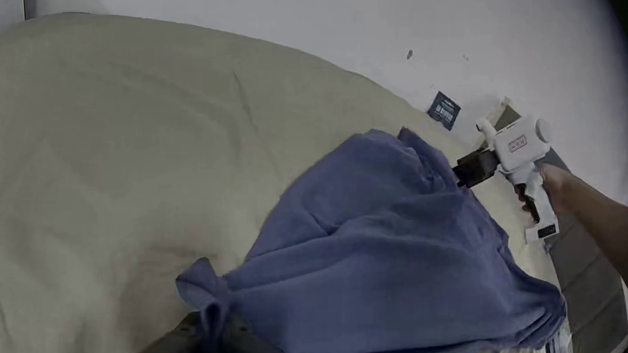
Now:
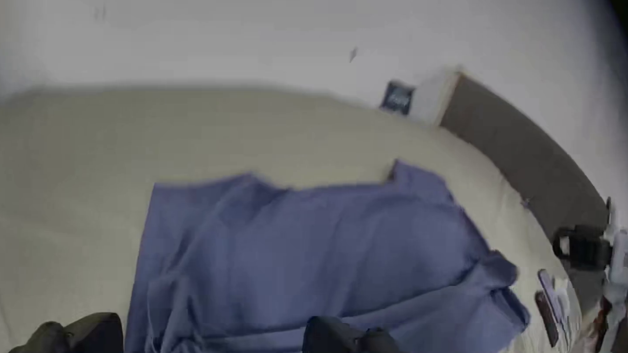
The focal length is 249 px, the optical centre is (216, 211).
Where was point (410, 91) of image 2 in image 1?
[455, 108]
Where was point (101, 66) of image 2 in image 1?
[156, 3]
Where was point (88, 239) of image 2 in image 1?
[111, 110]
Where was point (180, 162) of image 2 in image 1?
[228, 78]
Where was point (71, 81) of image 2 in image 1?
[122, 12]
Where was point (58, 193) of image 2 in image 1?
[88, 73]
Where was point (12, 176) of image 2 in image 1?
[43, 60]
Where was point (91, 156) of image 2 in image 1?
[132, 56]
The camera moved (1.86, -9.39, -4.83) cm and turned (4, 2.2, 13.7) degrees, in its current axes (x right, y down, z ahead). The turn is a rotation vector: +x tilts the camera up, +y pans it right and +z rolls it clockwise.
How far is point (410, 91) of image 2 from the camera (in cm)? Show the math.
Match in image 1: (455, 108)
Lens distortion: too large to triangulate
Estimated depth ≈ 84.7 cm
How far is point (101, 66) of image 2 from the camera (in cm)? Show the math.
Match in image 1: (156, 3)
Lens distortion: too large to triangulate
Estimated depth ≈ 79.0 cm
